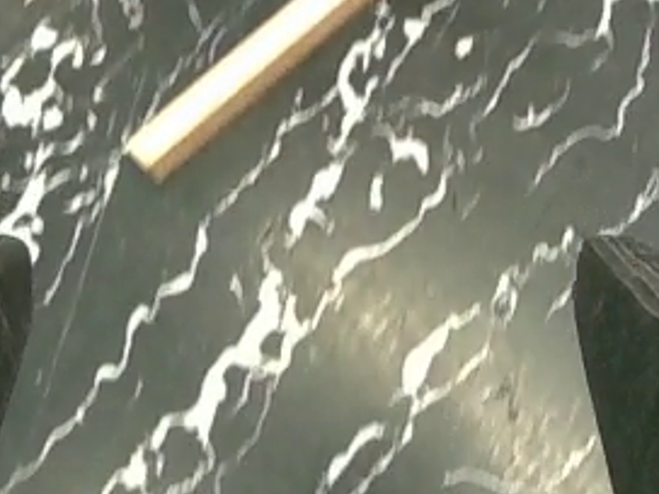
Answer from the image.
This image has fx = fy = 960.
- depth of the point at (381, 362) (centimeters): 35
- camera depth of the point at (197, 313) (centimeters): 36
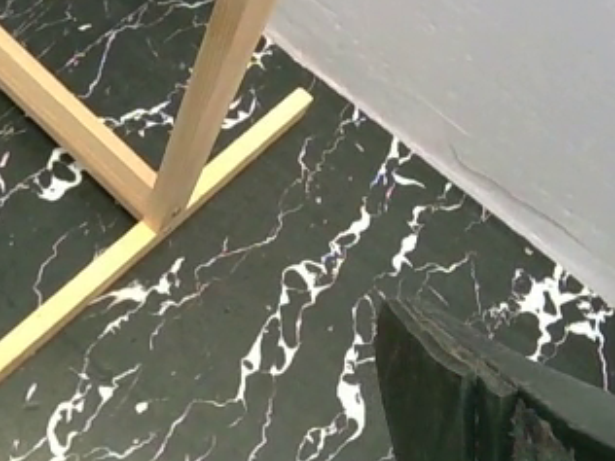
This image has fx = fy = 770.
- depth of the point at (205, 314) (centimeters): 44
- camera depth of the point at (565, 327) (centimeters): 52
